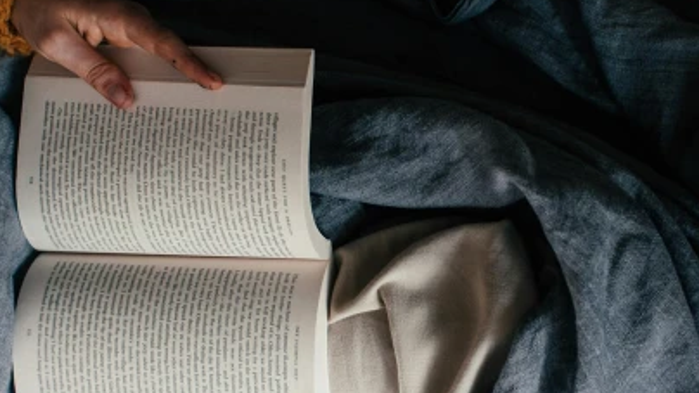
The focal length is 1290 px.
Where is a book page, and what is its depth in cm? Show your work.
Position in the image: (172, 352)
Edges: (16, 352), (324, 348)
Span in pixels = sqrt((324 - 16)**2 + (352 - 348)**2) = 308 px
Actual span ~ 19.7 cm
Distance = focal length * actual span / span in pixels = 1290 * 19.7 / 308 = 82.5 cm
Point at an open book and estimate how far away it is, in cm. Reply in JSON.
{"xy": [173, 260], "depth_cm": 84.3}
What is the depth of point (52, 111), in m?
0.818
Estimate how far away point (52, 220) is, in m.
0.829
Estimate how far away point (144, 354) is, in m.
0.822
